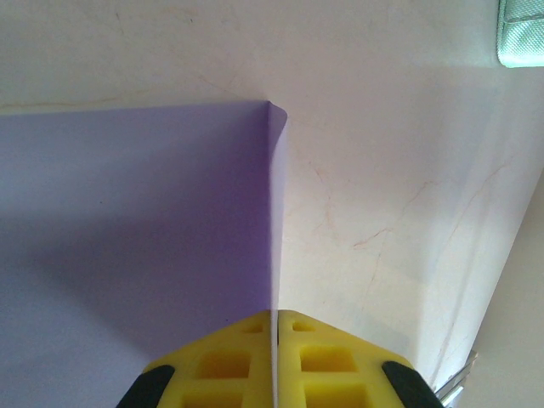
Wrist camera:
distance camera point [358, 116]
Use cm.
about 16.2 centimeters

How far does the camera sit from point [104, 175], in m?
about 0.093 meters

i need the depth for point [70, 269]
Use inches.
about 3.7 inches

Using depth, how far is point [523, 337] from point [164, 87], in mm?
about 719 millimeters

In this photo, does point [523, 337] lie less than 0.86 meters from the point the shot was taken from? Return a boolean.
true

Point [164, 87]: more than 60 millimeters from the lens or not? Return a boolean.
true

